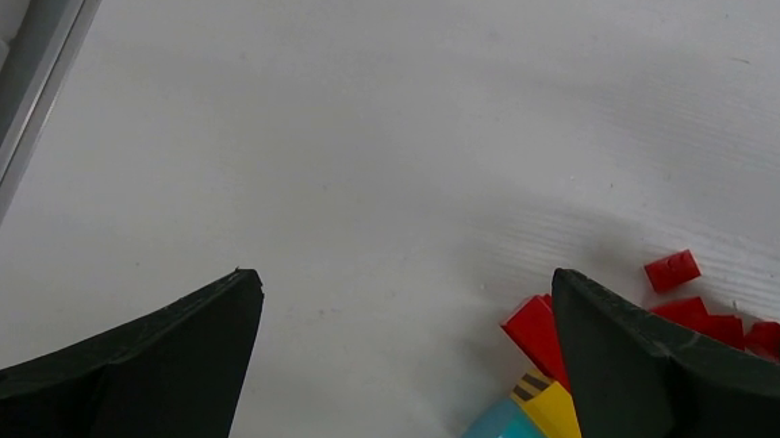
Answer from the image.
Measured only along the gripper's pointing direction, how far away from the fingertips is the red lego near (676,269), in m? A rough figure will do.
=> 0.08 m
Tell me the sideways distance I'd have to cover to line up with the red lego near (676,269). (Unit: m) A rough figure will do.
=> right 0.14 m
